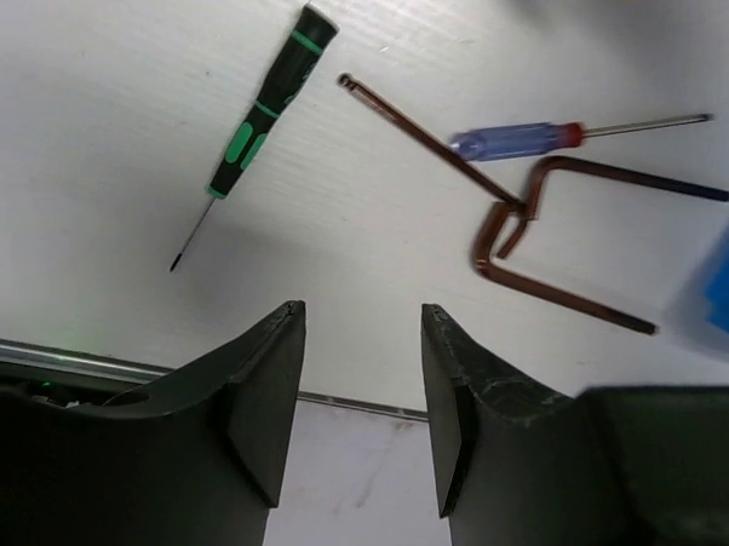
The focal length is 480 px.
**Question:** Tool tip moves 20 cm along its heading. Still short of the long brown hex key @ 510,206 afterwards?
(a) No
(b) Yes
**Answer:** a

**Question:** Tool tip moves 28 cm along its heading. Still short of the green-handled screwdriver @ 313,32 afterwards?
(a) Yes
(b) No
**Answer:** b

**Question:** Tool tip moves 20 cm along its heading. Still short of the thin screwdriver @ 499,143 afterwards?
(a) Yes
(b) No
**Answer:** b

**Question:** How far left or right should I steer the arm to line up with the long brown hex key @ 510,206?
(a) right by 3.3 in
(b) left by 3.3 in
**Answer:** a

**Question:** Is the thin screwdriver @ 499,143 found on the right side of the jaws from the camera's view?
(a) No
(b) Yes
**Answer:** b

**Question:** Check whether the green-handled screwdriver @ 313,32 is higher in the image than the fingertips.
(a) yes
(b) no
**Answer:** a

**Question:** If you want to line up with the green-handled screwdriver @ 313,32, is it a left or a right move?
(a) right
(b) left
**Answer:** b

